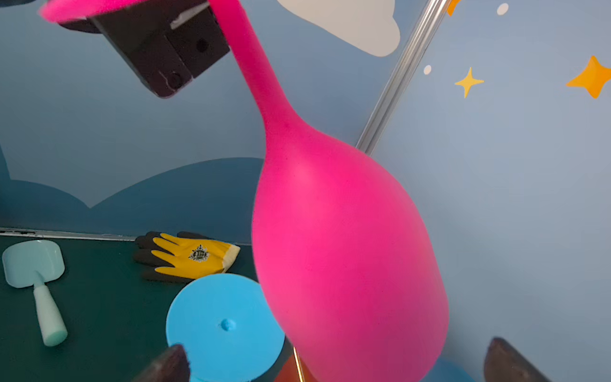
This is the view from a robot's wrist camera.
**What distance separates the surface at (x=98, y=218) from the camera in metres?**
0.717m.

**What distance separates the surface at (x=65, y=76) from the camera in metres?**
0.563m.

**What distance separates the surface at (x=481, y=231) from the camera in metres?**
0.539m.

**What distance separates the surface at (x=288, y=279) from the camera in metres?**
0.115m.

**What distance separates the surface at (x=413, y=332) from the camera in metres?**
0.120m.

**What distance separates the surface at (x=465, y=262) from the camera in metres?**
0.559m.

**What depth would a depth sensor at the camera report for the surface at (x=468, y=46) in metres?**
0.605m.

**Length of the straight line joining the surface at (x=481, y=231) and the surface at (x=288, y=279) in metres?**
0.529m.

